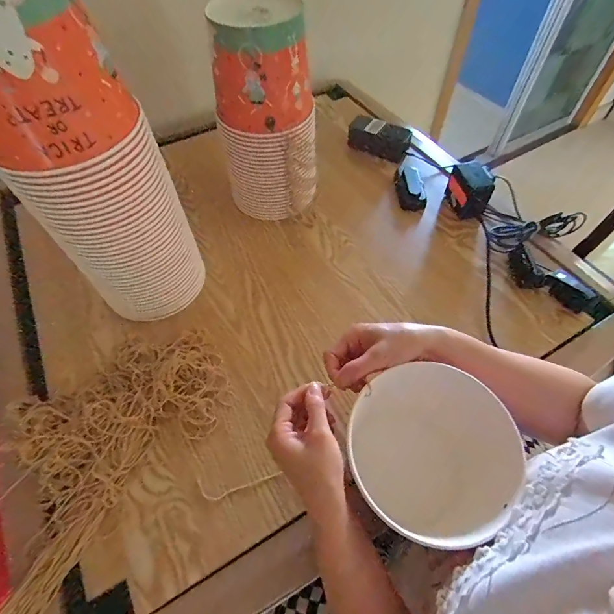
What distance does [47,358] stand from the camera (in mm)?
540

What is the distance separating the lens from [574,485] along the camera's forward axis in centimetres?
27.9

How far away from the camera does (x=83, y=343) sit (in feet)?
1.82

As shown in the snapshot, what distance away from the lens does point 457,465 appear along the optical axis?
1.474ft

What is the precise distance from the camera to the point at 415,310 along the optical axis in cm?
58.7

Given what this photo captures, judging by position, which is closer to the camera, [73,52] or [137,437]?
[73,52]

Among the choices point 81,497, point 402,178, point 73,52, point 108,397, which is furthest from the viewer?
point 402,178

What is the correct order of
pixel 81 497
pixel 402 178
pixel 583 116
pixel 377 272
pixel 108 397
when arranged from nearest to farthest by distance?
pixel 81 497
pixel 108 397
pixel 377 272
pixel 402 178
pixel 583 116

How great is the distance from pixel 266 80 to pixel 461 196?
391 mm

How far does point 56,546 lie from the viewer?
1.317ft

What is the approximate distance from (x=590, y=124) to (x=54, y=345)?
278.0 cm

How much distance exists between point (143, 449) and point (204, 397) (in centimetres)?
9.4

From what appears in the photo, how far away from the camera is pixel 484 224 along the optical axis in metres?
0.65

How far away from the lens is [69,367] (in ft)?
1.74

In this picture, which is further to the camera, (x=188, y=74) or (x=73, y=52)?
(x=188, y=74)

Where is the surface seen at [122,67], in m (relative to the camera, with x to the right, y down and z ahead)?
(-0.377, -0.490, 0.747)

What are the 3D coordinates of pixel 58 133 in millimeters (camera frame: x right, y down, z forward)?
(-226, -158, 331)

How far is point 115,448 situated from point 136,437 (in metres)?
0.03

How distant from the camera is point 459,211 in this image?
2.200ft

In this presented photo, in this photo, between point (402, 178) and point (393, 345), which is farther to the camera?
point (402, 178)

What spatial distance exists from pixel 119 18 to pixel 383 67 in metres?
1.09

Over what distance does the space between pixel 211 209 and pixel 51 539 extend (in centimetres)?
55.4

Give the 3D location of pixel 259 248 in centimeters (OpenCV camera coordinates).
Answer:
(-8.6, -10.6, 66.2)
